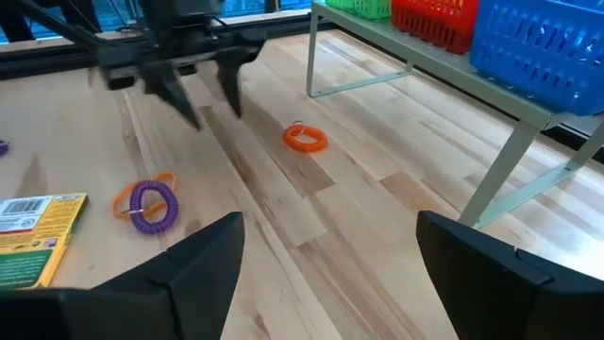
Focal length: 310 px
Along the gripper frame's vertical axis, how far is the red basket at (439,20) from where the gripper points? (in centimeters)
The gripper's vertical error to the red basket at (439,20), expressed in its own frame, is 8.4 centimeters up.

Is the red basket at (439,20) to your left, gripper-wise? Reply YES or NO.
NO

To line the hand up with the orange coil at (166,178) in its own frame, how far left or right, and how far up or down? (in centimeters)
To center the orange coil at (166,178) on the tool axis, the gripper moves 16.6 centimeters to the left and 7.1 centimeters down.

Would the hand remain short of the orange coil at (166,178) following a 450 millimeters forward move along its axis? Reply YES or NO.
NO

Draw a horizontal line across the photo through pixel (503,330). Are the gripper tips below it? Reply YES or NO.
NO.

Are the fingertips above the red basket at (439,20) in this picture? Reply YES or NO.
NO.

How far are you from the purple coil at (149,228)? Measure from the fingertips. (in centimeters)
The gap from the gripper tips to the purple coil at (149,228) is around 22.6 centimeters.

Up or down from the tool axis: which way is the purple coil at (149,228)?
For pointing at the purple coil at (149,228), the required vertical shift in the gripper's frame is down.

